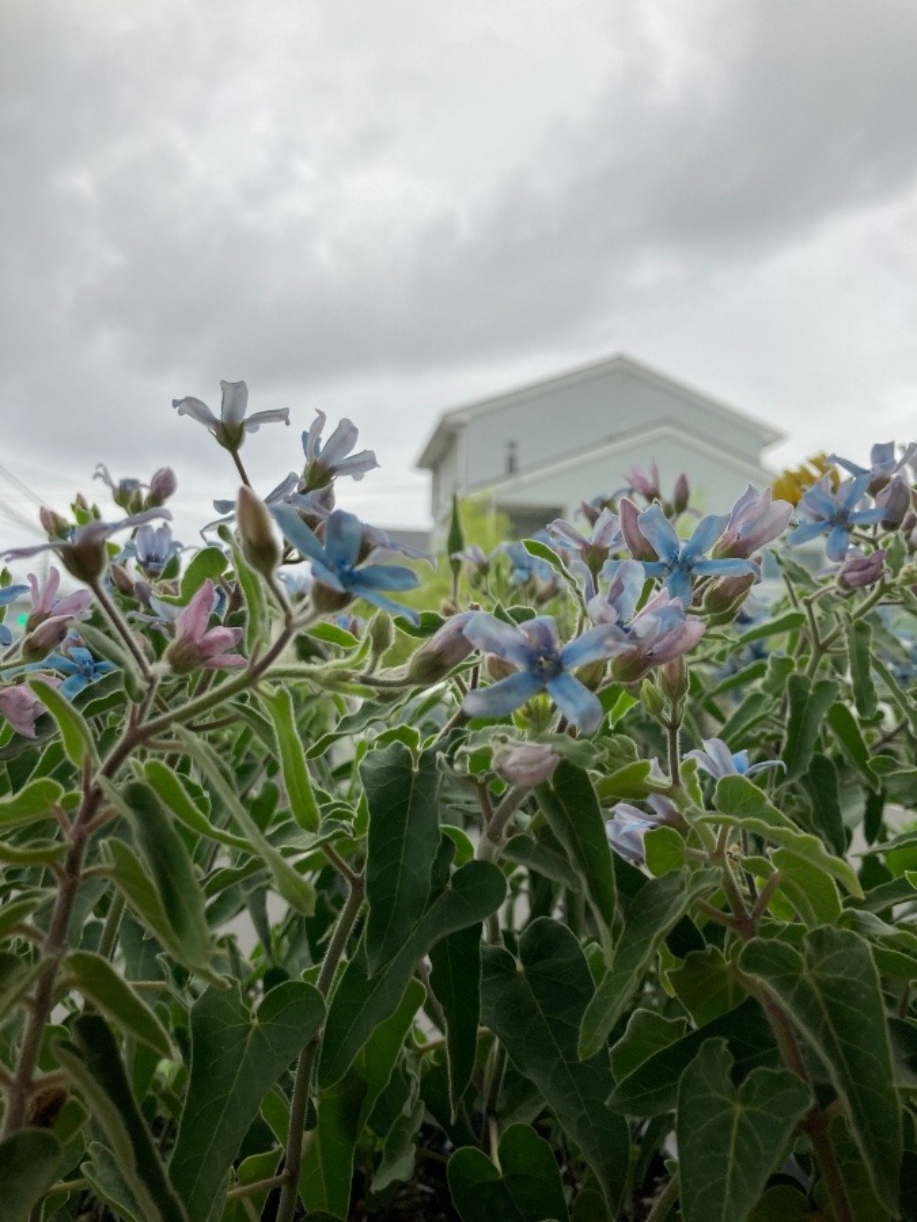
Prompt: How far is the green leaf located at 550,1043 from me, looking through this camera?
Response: 30.8 centimeters

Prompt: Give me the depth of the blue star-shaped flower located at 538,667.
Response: 27.3 centimeters

